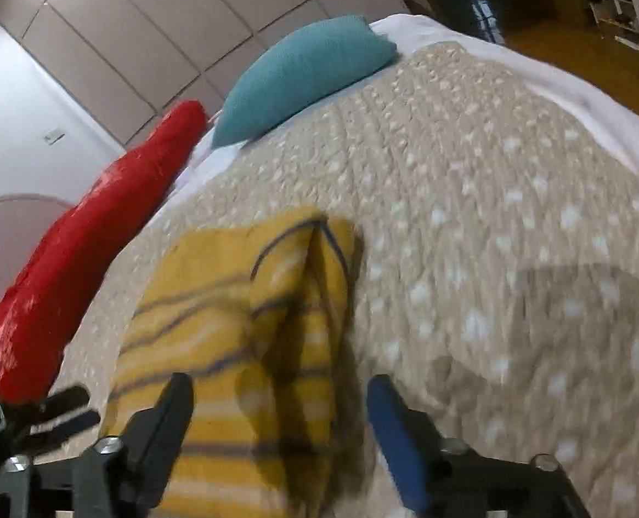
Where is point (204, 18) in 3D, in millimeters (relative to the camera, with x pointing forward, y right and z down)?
(1516, -603, -1428)

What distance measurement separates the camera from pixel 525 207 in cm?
18.4

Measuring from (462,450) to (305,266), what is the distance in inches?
6.68

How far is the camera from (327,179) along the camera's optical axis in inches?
13.85

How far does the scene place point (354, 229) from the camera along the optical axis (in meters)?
0.271

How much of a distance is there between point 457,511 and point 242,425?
12.0 centimetres

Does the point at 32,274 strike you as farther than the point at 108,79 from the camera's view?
No

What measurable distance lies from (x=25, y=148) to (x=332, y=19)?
1902 millimetres

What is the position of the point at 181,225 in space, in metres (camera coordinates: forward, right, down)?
(0.533, -0.230, -0.060)

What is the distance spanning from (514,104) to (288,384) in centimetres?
29.9

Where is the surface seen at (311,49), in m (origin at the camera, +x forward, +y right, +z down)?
(0.543, -0.004, -0.394)

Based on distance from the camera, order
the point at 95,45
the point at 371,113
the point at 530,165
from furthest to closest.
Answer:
the point at 95,45 → the point at 371,113 → the point at 530,165

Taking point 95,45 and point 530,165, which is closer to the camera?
point 530,165

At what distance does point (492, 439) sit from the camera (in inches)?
4.64

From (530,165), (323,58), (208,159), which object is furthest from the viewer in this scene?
(208,159)

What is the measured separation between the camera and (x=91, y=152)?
5.933 ft

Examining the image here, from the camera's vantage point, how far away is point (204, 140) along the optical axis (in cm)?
104.4

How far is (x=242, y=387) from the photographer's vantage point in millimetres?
159

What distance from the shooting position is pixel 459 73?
343mm

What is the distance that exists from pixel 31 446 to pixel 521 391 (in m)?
0.362

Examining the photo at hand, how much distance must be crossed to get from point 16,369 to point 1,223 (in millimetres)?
1232

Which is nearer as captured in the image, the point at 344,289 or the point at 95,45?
the point at 344,289

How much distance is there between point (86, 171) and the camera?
5.687 feet
